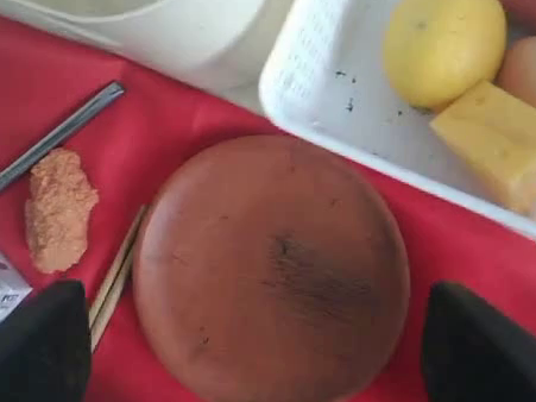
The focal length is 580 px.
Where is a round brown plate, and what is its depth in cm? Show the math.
Position in the image: (270, 271)
Endpoints: (133, 276), (409, 276)
Span in pixels = 409 - 133 = 276 px
Real span ~ 14.9 cm
Depth = focal length * real span / span in pixels = 580 * 14.9 / 276 = 31.3 cm
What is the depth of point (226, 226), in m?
0.33
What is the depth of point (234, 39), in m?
0.27
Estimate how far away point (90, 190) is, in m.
0.35
